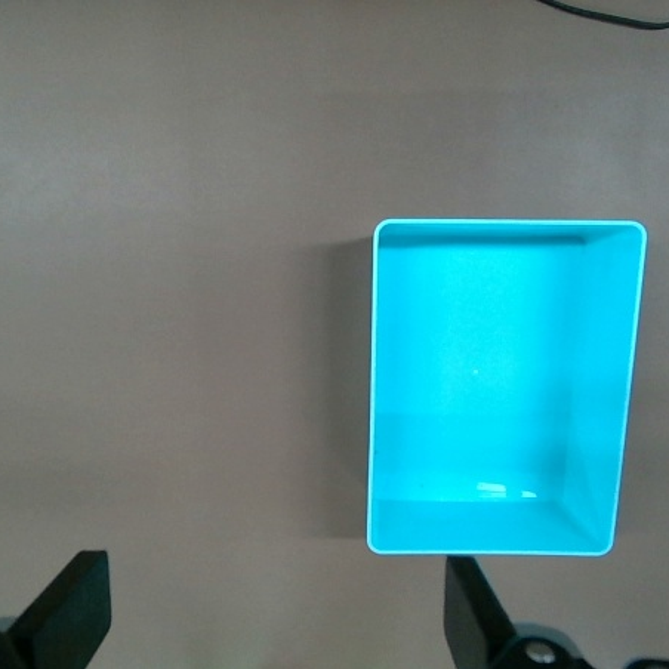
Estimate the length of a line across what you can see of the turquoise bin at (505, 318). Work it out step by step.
Actual size ~ 24.4 cm
Edges: (372, 384), (629, 389)
Size in pixels = sqrt((629 - 372)**2 + (389 - 384)**2) = 257 px
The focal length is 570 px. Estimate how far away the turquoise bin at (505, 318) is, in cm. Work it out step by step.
Depth = focal length * actual size / size in pixels = 570 * 24.4 / 257 = 54.1 cm
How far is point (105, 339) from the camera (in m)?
0.607
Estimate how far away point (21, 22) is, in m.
0.552
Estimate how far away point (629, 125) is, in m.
0.560
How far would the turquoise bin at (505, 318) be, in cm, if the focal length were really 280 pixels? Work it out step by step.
Depth = focal length * actual size / size in pixels = 280 * 24.4 / 257 = 26.6 cm
